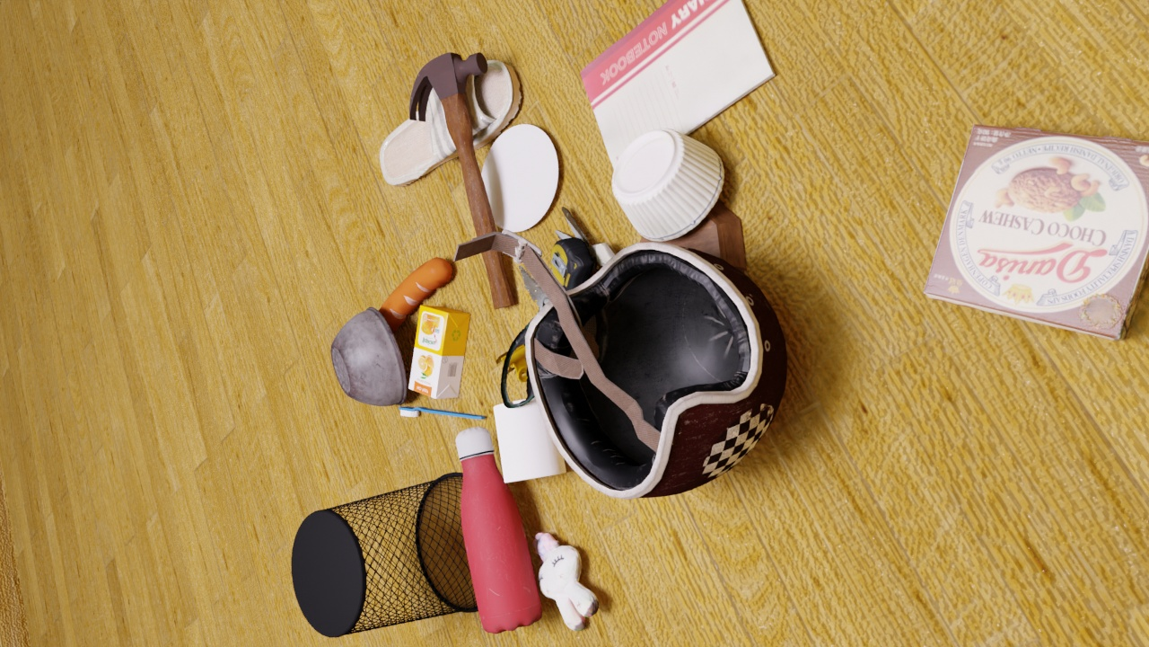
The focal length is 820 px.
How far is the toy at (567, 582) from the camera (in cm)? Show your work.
Opposite edges: (544, 532), (581, 630)
Actual size ~ 12.2 cm
Size in the image = sqrt((581 - 544)**2 + (630 - 532)**2) = 105 px
Distance = focal length * actual size / size in the image = 820 * 12.2 / 105 = 95.3 cm
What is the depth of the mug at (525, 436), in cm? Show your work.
Opposite edges: (531, 400), (543, 477)
Actual size ~ 9.4 cm
Size in the image = sqrt((543 - 531)**2 + (477 - 400)**2) = 78 px
Distance = focal length * actual size / size in the image = 820 * 9.4 / 78 = 98.8 cm
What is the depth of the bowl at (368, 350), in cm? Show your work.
Opposite edges: (371, 307), (371, 405)
Actual size ~ 13.7 cm
Size in the image = 405 - 307 = 98 px
Distance = focal length * actual size / size in the image = 820 * 13.7 / 98 = 114.6 cm
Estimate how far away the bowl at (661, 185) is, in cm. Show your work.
Opposite edges: (611, 183), (724, 183)
Actual size ~ 11.6 cm
Size in the image = 724 - 611 = 113 px
Distance = focal length * actual size / size in the image = 820 * 11.6 / 113 = 84.2 cm
